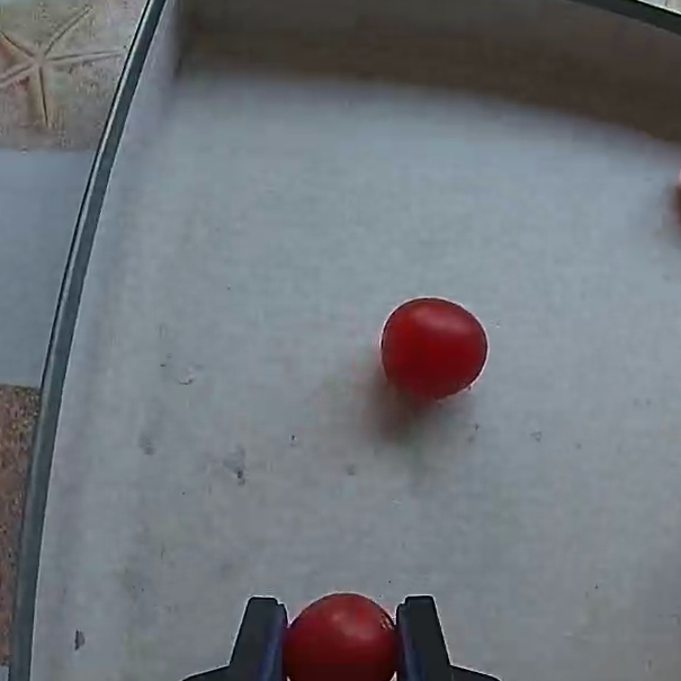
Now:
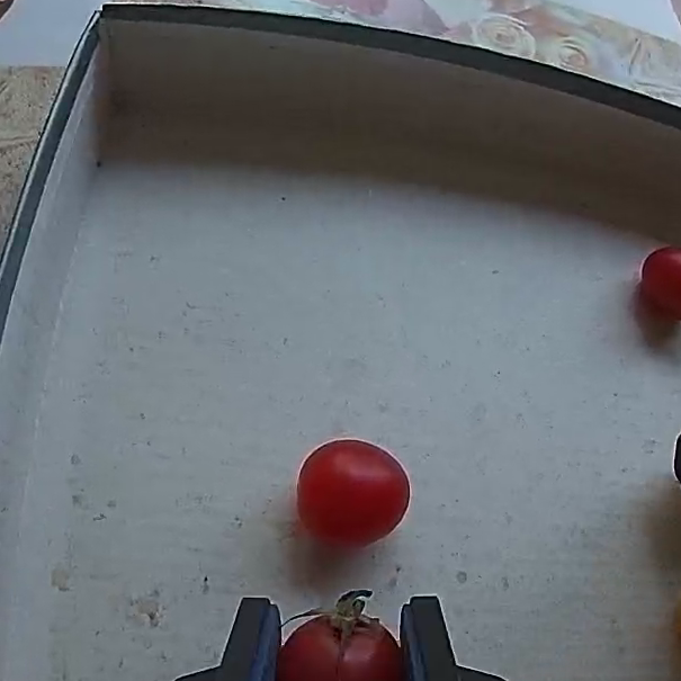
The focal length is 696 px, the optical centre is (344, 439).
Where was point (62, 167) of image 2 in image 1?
[150, 69]
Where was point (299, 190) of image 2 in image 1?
[370, 96]
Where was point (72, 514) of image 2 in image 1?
[160, 377]
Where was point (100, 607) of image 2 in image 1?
[186, 463]
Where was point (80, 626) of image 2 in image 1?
[165, 482]
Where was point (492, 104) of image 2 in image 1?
[543, 22]
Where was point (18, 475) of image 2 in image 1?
[108, 339]
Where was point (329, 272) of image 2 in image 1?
[401, 165]
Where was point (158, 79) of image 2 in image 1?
out of view
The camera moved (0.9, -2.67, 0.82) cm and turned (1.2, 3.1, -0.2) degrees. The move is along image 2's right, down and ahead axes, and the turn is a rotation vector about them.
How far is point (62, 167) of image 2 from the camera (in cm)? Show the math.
Match in image 1: (150, 69)
Lens distortion: too large to triangulate
Estimated depth ≈ 13.3 cm
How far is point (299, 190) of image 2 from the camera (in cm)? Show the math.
Match in image 1: (370, 96)
Lens distortion: too large to triangulate
Estimated depth ≈ 16.3 cm
